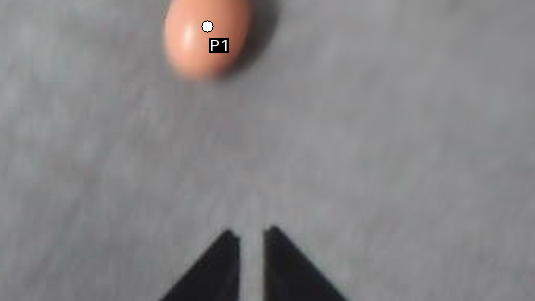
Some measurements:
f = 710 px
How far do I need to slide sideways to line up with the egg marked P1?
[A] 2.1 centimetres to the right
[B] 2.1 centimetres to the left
[B]
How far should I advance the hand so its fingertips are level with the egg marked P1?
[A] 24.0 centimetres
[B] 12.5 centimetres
[A]
